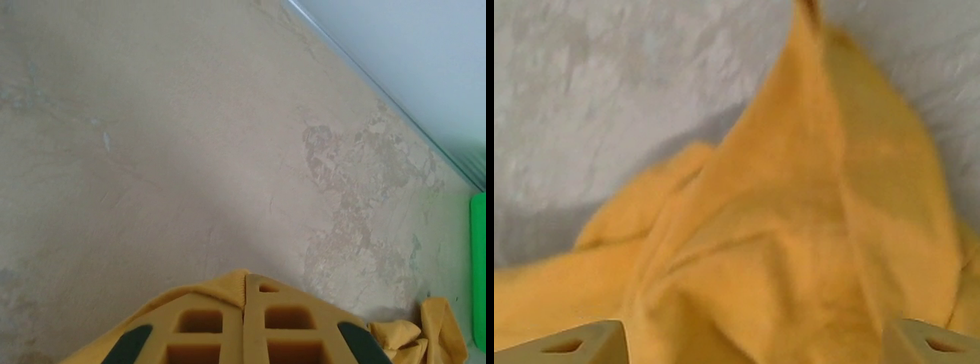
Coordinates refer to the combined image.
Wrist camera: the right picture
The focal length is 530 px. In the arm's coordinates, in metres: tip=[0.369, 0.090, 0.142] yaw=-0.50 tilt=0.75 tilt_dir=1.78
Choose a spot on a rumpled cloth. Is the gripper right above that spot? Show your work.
Rumpled cloth: at (794, 280)
Where the gripper would land: (907, 275)
Offset right in the image ~ -0.042 m
Offset up in the image ~ -0.005 m
Image right, in the arm's axes = (cos(yaw), sin(yaw)) = (cos(-0.50), sin(-0.50)) = (0.878, -0.479)
Image up, in the arm's axes = (-sin(yaw), cos(yaw)) = (0.479, 0.878)
Move = offset right * image right + offset up * image up = -0.042 * (0.878, -0.479) + (-0.005) * (0.479, 0.878) = (-0.039, 0.016) m
Target = tip + move = (0.369, 0.090) + (-0.039, 0.016) = (0.330, 0.106) m
Distance to move = sqrt((-0.039)**2 + 0.016**2) = 0.042 m
Lined up (within 0.02 m)? 0.042 >= 0.02, so no
